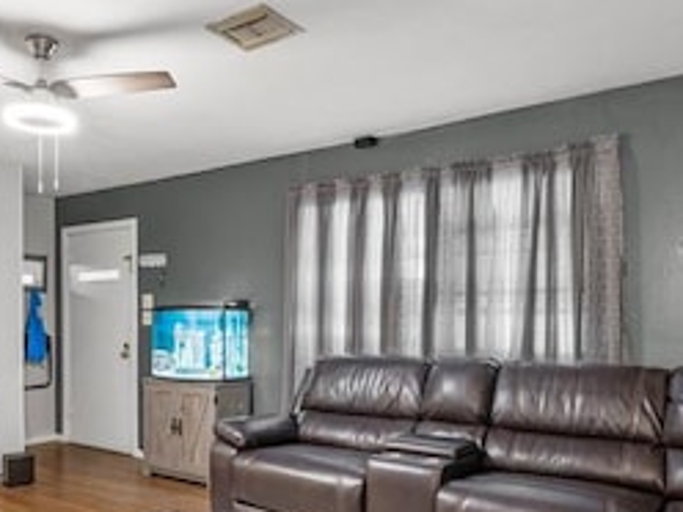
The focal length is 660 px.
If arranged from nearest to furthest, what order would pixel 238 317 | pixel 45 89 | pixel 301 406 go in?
pixel 45 89 → pixel 301 406 → pixel 238 317

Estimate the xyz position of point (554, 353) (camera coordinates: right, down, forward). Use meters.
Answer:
(1.22, 0.61, 4.12)

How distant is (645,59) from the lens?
3.69 m

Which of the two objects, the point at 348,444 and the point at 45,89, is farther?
the point at 348,444

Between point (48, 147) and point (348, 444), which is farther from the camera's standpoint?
point (48, 147)

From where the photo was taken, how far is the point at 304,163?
527 centimetres

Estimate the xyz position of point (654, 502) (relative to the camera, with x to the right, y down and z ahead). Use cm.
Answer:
(131, 108, 298)

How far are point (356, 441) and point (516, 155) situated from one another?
6.68ft

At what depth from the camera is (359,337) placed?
477 centimetres

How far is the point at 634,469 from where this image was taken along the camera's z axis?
3275 millimetres

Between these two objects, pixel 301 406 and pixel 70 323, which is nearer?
pixel 301 406

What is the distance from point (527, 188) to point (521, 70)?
81 cm

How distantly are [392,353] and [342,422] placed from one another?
66 cm

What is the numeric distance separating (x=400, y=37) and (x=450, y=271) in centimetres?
178

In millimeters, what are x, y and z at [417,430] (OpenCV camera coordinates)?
(411, 1044, 3886)

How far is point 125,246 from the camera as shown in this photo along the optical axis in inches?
242

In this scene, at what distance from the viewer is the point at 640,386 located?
353 cm

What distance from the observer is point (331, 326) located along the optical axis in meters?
4.88

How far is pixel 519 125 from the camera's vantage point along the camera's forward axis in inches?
175

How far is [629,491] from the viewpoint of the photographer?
3157mm

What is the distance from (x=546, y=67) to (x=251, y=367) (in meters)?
3.06

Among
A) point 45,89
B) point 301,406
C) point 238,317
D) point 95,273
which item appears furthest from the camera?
point 95,273

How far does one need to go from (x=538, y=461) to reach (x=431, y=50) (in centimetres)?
213
